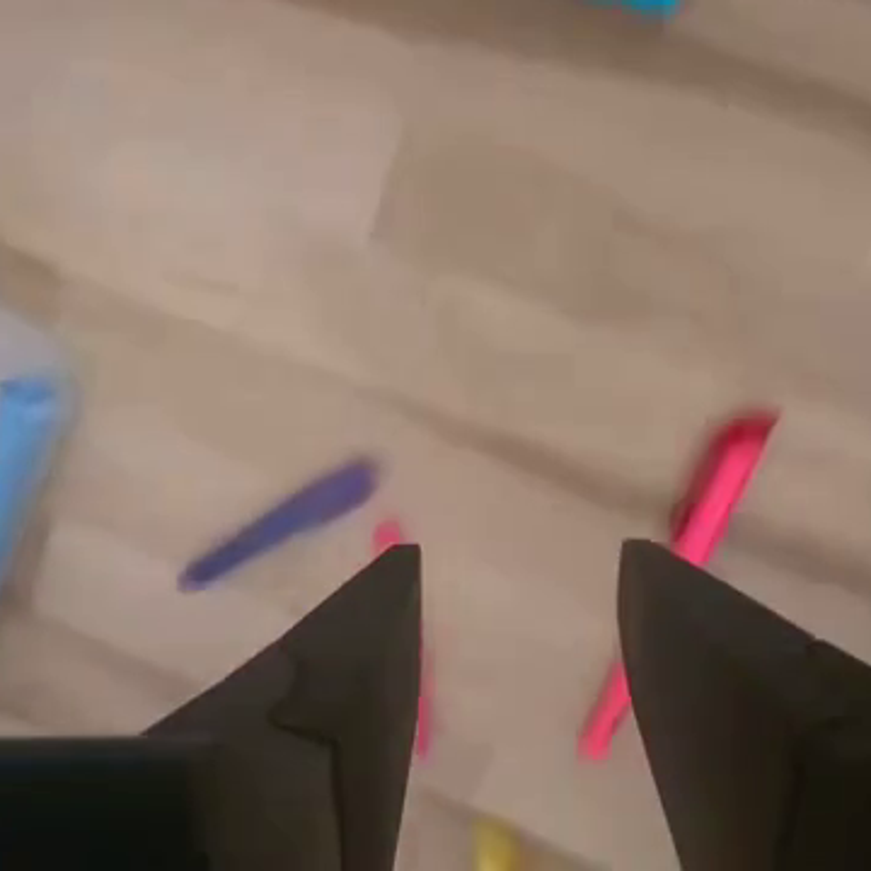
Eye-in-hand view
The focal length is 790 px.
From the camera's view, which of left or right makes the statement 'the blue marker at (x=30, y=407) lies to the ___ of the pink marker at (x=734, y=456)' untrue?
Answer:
right
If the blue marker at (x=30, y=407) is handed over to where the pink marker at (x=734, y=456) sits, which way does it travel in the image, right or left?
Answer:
right
